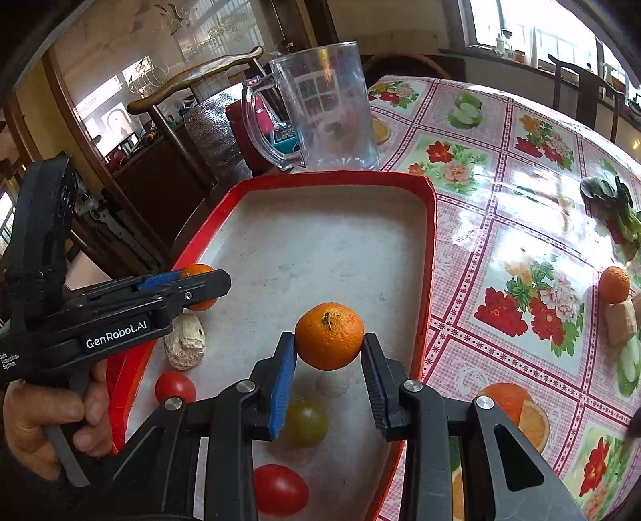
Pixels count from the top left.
Q1. Q: distance between the surface at (215, 238) and the flowery table seen at (500, 192), in centimetres? Leave out the unit.
A1. 29.9

Q2. Which lies at the greater depth: the surface at (404, 469) or the surface at (215, 238)?
A2. surface at (215, 238)

Q3. Straight-line distance, the surface at (316, 304) to the surface at (279, 415), in centimetres? Leave out the unit.
A3. 10.4

Q4. Less than 30 centimeters from the camera: is that where the surface at (316, 304) is? Answer yes or no.
A4. yes

Q5. Could you estimate how far the flowery table seen at (500, 192) is from the camera, in centimetres? Leave out the unit.
A5. 19.6

Q6. please estimate depth for the surface at (213, 280)
(in centimetres) Leave out the unit.
A6. 15.6

Q7. The surface at (279, 415) is how far from the camera, in centimetres? Leave out the unit.
A7. 7.4

Q8. Estimate the camera's range to the surface at (301, 161). (in centimetres) Leave out the unit.
A8. 24.5

